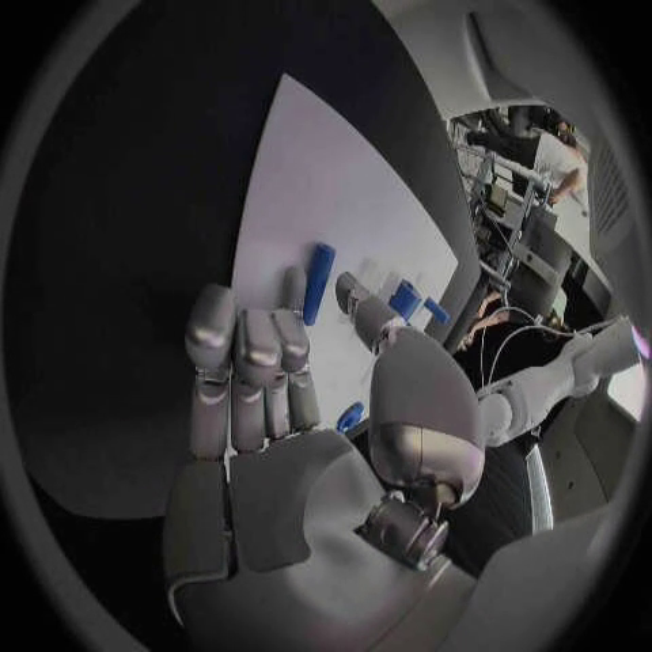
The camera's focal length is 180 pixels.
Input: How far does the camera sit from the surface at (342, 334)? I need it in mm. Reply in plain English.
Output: Seen from the camera, the surface at (342, 334) lies at a depth of 193 millimeters.
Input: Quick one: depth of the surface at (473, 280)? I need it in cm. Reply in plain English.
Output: The camera sees the surface at (473, 280) at a depth of 48.4 centimeters.
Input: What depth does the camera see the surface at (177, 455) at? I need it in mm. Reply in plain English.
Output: The depth of the surface at (177, 455) is 153 millimeters.
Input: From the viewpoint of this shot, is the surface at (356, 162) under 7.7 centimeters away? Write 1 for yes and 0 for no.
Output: 0
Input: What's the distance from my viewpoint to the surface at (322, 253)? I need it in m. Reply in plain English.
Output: The depth of the surface at (322, 253) is 0.112 meters.
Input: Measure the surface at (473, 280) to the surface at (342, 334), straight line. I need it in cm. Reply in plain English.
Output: Between the surface at (473, 280) and the surface at (342, 334), the distance is 58.7 centimeters.
